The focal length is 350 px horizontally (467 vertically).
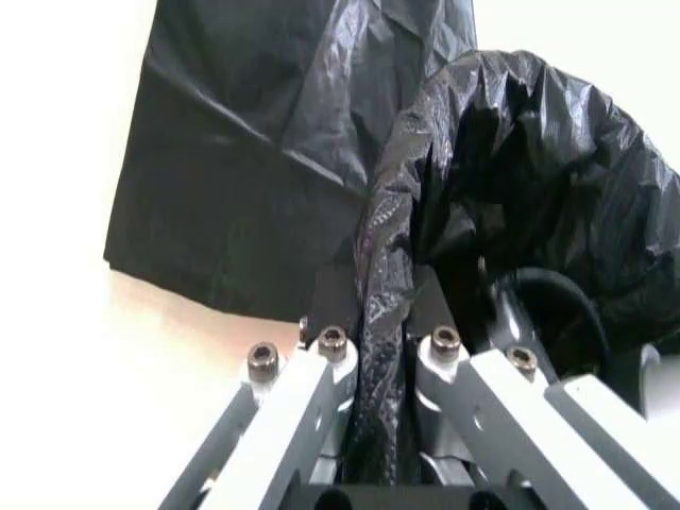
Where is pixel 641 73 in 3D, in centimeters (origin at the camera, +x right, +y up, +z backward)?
(43.1, 19.3, -47.1)

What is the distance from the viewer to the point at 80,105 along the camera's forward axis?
0.848ft

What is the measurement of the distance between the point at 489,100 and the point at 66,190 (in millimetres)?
311

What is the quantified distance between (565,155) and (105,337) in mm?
378

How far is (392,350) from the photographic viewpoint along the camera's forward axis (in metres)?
0.093

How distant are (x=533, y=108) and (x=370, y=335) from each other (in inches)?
4.24

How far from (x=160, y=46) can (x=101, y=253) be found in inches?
6.03

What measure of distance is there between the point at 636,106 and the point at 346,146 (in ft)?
1.576

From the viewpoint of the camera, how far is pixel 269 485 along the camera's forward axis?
58 mm

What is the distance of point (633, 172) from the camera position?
14.6cm

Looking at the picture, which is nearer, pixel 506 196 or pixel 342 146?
pixel 506 196

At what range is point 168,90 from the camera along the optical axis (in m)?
0.238

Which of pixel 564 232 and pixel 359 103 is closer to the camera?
pixel 564 232

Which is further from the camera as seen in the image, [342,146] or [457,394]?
[342,146]

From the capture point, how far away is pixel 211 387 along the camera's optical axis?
390mm

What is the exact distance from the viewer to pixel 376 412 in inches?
3.51

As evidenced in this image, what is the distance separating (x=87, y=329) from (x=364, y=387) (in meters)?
0.329

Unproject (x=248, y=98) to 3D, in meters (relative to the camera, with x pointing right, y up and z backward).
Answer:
(-0.064, 0.089, -0.254)

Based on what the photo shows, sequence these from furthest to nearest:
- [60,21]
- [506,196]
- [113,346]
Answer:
[113,346] → [60,21] → [506,196]

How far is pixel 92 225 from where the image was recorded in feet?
0.950

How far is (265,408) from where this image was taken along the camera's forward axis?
7.1 centimetres

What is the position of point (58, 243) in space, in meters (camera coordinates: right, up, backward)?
(-0.231, 0.009, -0.284)

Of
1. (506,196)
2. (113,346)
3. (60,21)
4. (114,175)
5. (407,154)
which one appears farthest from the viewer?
(113,346)
